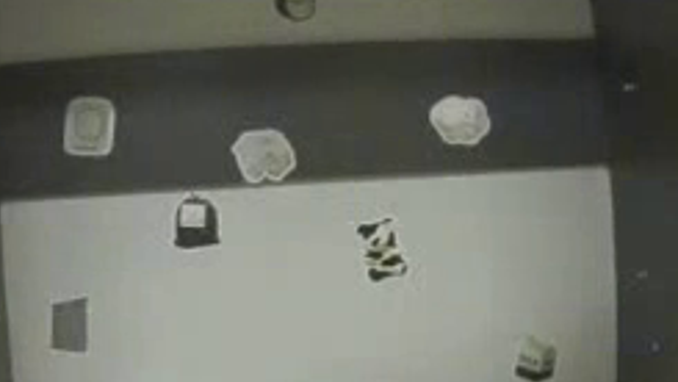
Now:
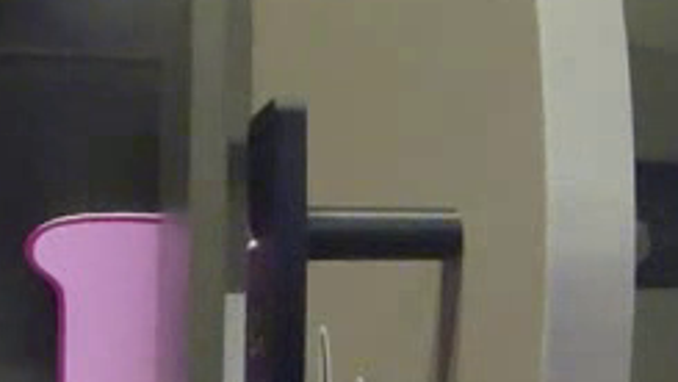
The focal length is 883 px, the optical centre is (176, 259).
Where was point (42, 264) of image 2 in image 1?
out of view
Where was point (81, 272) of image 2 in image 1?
out of view
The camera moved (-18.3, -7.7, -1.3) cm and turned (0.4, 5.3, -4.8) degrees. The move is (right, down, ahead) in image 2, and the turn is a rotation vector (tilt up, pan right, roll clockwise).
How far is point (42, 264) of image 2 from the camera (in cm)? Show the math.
Same point in image 1: out of view, so can't triangulate
Depth by eye ~ 67.8 cm
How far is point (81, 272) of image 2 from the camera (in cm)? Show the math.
Same point in image 1: out of view, so can't triangulate
Depth by eye ~ 68.1 cm
